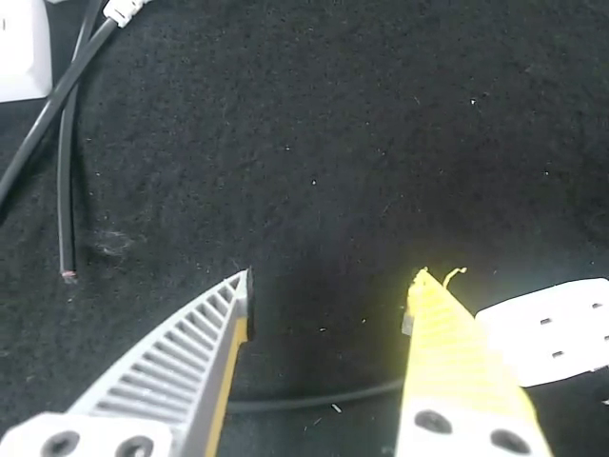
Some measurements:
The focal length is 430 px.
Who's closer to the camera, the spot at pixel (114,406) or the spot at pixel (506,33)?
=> the spot at pixel (114,406)
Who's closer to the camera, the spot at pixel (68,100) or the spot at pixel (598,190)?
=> the spot at pixel (68,100)
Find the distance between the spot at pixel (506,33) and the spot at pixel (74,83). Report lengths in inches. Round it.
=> 8 inches
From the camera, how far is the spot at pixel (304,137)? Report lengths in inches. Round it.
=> 7 inches
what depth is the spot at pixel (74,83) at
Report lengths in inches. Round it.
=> 7 inches
